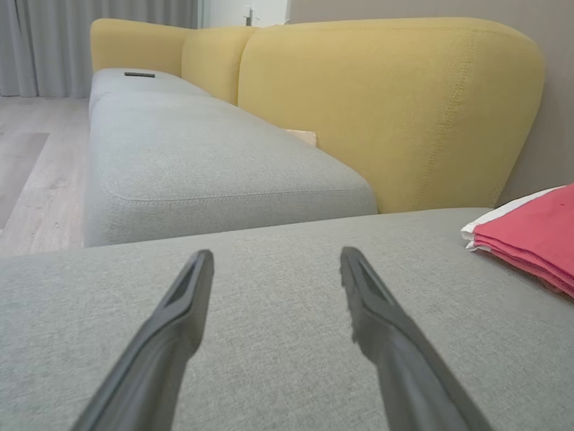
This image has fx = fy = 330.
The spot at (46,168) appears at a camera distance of 1.413 meters.
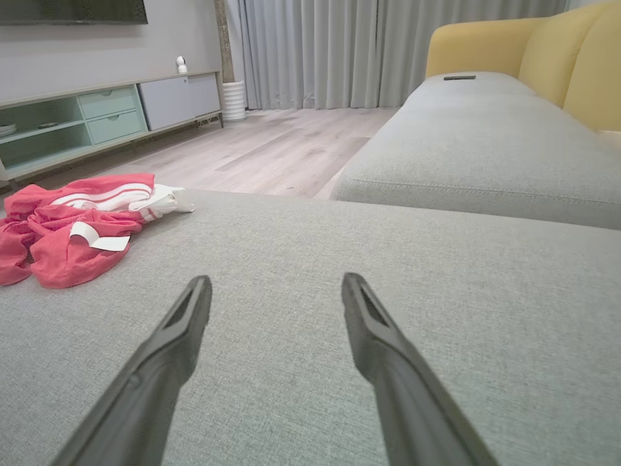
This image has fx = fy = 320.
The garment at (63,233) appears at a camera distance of 0.305 meters.
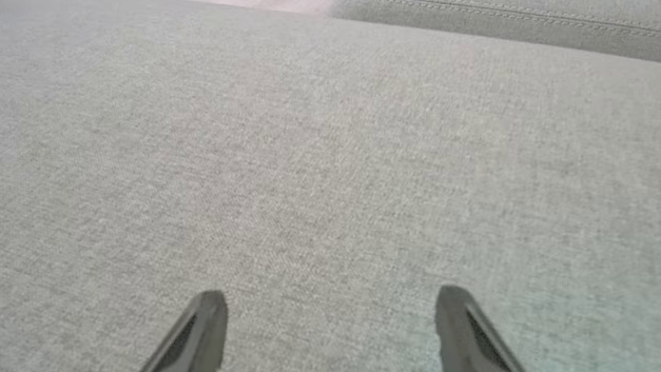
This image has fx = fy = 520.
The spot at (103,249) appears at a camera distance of 0.144 meters.
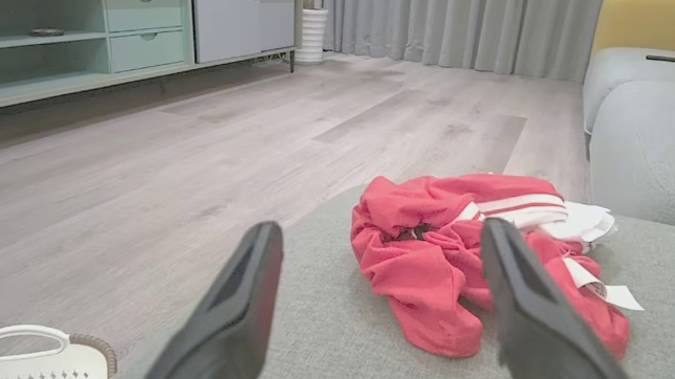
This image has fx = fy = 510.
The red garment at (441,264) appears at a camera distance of 0.328 meters.
